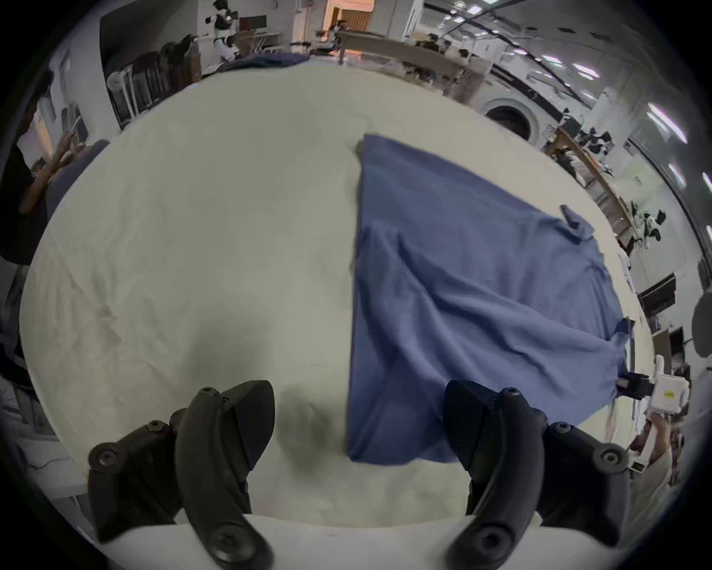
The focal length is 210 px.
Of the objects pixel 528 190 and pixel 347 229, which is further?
pixel 528 190

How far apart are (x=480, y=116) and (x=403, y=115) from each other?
0.478 metres

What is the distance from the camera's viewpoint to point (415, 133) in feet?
0.892

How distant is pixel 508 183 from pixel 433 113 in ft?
0.802

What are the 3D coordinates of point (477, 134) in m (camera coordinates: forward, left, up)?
(0.364, -0.287, 0.359)

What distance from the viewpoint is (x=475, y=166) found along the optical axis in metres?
0.273

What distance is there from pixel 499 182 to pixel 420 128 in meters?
0.162

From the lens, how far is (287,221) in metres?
0.158

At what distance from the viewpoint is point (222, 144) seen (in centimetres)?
18.5

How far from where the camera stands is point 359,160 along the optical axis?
0.685 feet

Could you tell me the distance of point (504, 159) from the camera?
13.24 inches

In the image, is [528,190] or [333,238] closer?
[333,238]

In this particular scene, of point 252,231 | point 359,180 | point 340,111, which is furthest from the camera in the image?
point 340,111

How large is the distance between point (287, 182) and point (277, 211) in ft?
0.121

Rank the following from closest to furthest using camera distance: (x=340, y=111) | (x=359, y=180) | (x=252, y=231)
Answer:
(x=252, y=231) < (x=359, y=180) < (x=340, y=111)

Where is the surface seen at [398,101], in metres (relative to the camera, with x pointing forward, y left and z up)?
(0.341, -0.093, 0.402)

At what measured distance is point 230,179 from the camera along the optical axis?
0.542 feet

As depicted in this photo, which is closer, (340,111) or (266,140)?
(266,140)

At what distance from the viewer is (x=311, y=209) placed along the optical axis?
0.549 ft

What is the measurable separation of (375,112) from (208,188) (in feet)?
0.968

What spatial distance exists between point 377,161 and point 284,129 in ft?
0.426

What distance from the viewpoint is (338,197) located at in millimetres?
179

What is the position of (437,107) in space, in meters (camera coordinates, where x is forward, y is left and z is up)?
(0.395, -0.210, 0.465)
